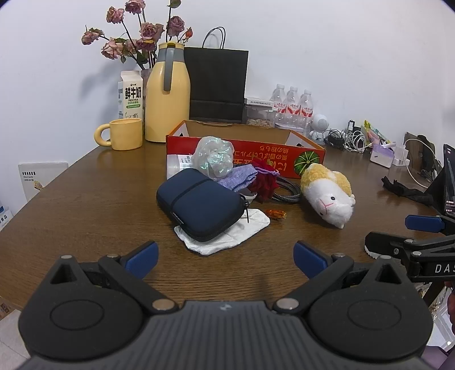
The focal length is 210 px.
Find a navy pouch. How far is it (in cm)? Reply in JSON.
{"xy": [204, 207], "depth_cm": 21.2}
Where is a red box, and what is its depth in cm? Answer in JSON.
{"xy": [277, 145], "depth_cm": 37.9}
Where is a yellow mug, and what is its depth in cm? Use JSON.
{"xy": [125, 130], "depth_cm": 50.2}
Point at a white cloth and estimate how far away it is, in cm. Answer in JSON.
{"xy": [241, 230], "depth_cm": 24.2}
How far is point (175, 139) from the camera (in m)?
0.374
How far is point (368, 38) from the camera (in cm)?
65.0
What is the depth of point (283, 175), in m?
0.408
